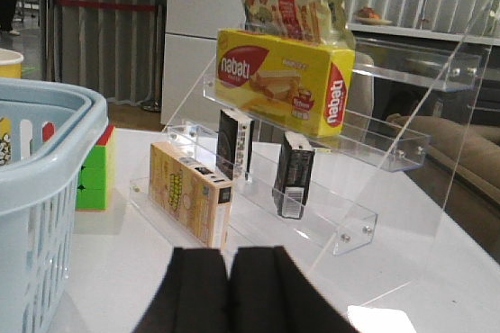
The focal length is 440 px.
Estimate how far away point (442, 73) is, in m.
0.396
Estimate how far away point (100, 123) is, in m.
0.340
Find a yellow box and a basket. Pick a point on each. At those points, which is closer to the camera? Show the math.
Yellow box: at (292, 81), depth: about 49.0 cm
Basket: at (5, 195), depth: about 21.1 cm
Depths: 21.1 < 49.0
Closer: basket
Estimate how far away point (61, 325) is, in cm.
38.4
